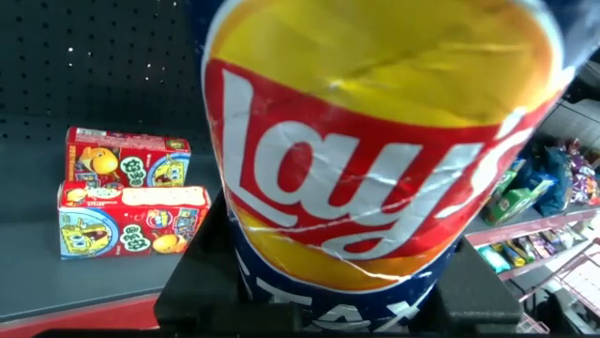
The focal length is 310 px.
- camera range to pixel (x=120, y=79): 46.0 cm
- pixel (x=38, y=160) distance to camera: 44.7 cm
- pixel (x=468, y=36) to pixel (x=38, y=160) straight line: 56.4 cm
